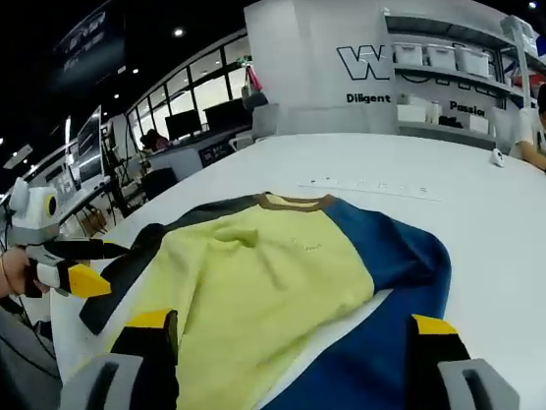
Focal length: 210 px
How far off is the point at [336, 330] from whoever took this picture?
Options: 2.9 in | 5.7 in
5.7 in
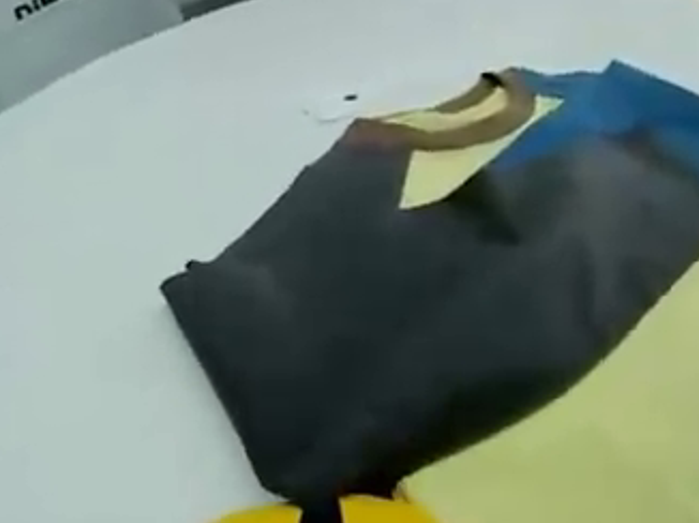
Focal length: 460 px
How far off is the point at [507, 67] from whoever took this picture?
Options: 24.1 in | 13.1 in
13.1 in
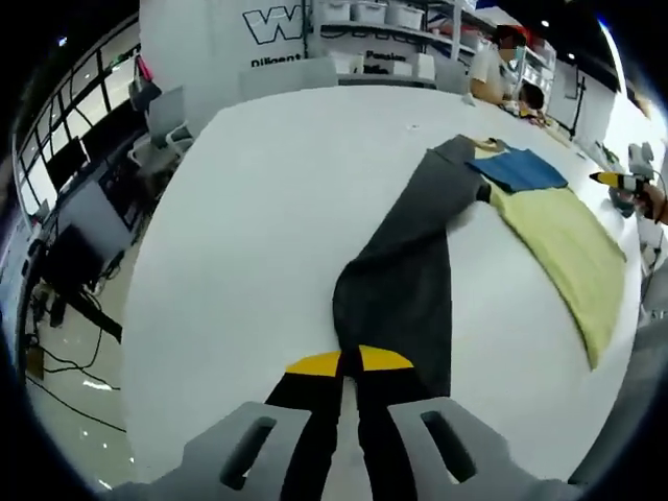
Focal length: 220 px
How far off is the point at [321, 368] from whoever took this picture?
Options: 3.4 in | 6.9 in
3.4 in
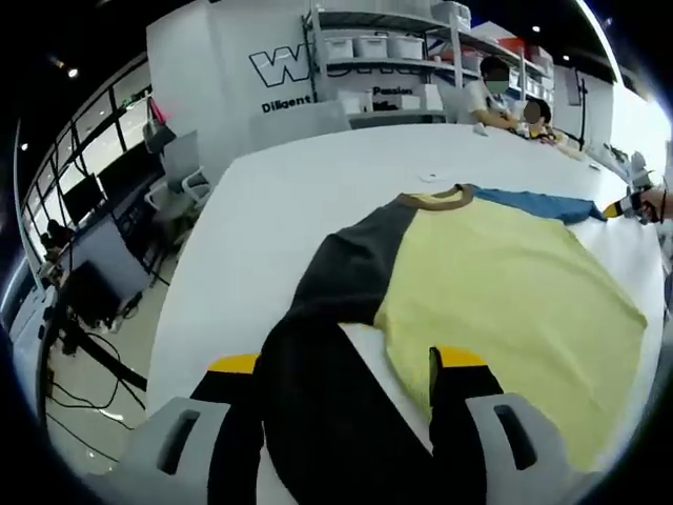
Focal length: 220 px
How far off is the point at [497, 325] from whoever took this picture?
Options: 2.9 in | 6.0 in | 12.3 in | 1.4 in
6.0 in
